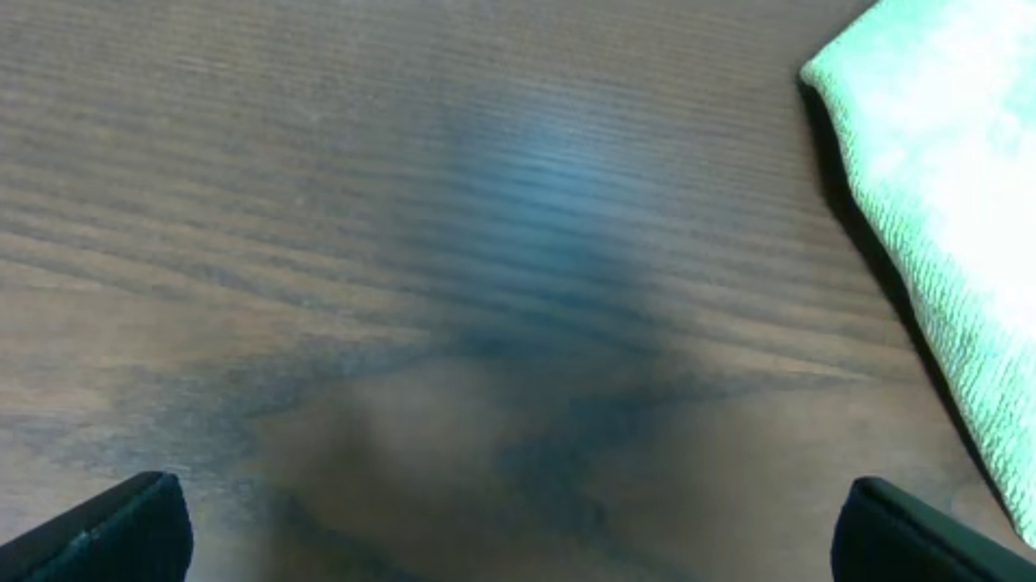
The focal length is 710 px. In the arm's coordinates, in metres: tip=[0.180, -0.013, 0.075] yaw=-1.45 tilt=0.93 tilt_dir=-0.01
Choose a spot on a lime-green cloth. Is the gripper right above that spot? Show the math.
Lime-green cloth: at (1004, 85)
Going straight down, the gripper lands at: (438, 556)
Gap right in the picture ~ 0.205 m
Gap up in the picture ~ 0.169 m
Picture right, in the arm's axes = (cos(yaw), sin(yaw)) = (cos(-1.45), sin(-1.45)) = (0.121, -0.993)
Picture up, in the arm's axes = (-sin(yaw), cos(yaw)) = (0.993, 0.121)
Move = gap right * picture right + gap up * picture up = 0.205 * (0.121, -0.993) + 0.169 * (0.993, 0.121) = (0.193, -0.183) m
New position = tip + move = (0.180, -0.013) + (0.193, -0.183) = (0.373, -0.196) m
Length of the move = sqrt(0.193**2 + (-0.183)**2) = 0.266 m
Lined up (within 0.02 m)? 0.266 >= 0.02, so no
